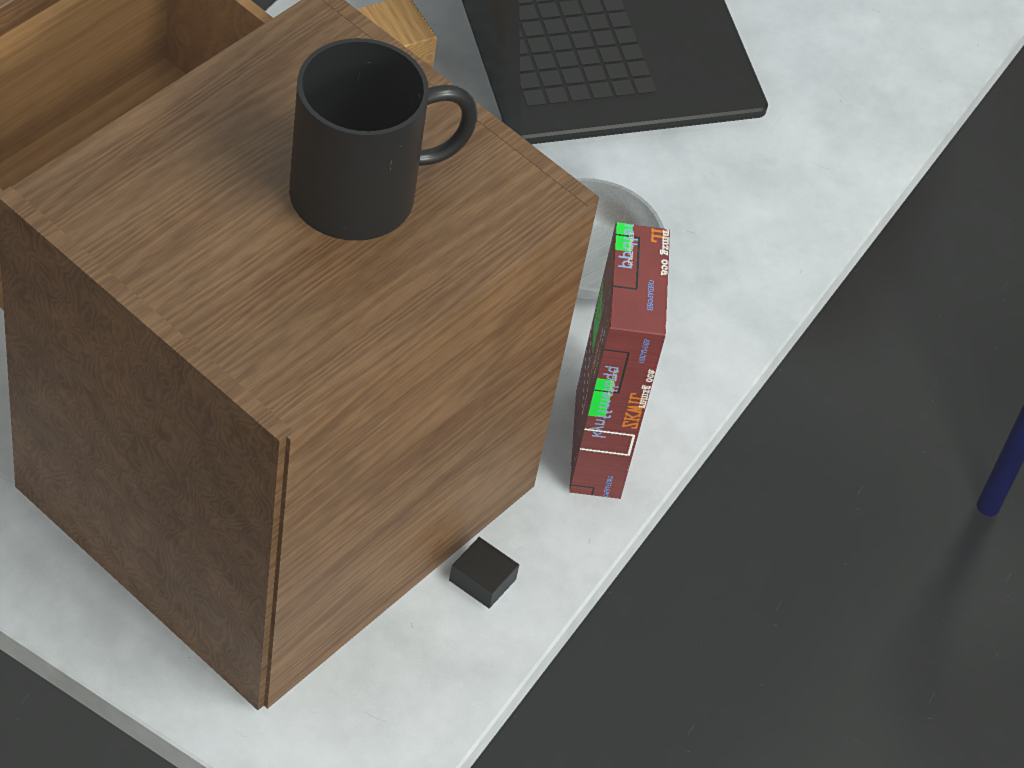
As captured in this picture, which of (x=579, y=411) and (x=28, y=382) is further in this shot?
(x=579, y=411)

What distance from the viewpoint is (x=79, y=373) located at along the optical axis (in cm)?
160.5

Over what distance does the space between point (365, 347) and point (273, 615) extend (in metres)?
0.213

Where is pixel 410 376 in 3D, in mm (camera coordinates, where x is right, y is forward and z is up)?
(-62, 1539, 5)

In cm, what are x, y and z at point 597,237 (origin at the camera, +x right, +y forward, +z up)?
(6.7, 199.3, 11.5)

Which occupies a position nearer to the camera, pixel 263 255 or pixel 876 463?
pixel 263 255

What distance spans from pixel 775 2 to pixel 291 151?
0.716 metres

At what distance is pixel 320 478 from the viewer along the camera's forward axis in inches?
60.28

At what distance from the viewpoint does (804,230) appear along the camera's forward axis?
2.029 m

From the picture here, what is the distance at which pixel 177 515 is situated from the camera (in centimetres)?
162.2

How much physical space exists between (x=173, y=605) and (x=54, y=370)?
19.0cm

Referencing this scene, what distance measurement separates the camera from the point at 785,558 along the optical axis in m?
2.896

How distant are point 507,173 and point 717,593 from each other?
132.7 cm

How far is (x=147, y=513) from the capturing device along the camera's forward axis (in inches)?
65.12

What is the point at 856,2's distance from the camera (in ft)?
7.196

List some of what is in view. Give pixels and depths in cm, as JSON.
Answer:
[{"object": "block", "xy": [484, 572], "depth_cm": 177.3}, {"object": "box", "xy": [620, 359], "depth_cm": 171.8}]

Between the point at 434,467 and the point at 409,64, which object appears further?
the point at 434,467

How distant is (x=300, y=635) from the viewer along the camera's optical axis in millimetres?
1673
